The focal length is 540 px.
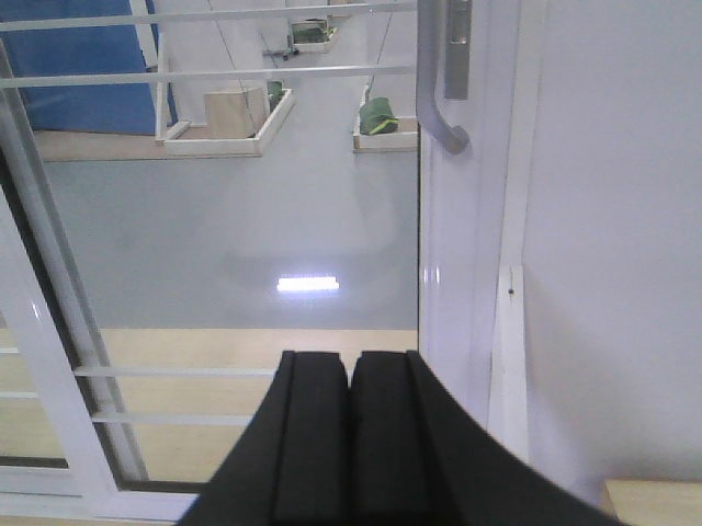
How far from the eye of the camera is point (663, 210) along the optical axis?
0.680 m

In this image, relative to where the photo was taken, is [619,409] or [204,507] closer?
[204,507]

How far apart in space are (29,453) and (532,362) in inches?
36.98

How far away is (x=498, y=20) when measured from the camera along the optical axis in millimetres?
586

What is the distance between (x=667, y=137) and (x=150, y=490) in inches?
40.31

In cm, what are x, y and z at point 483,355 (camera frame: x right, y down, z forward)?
(18.7, 16.1, 79.2)

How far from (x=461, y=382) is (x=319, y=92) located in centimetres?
47.1

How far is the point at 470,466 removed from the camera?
77 millimetres

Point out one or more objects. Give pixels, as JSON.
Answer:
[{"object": "clear white-framed glass door", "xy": [275, 219]}]

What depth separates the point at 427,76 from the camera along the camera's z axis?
574mm

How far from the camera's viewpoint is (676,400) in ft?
2.656

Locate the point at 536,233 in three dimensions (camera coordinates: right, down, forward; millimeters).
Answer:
(235, -15, 706)

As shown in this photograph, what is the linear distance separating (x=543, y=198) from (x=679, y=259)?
199 millimetres

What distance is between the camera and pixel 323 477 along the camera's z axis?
0.256 feet

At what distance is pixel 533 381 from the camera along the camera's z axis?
0.810 m

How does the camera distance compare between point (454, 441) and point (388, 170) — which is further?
point (388, 170)

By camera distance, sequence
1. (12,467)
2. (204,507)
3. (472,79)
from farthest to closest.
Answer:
(12,467) → (472,79) → (204,507)

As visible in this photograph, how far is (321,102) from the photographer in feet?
2.137
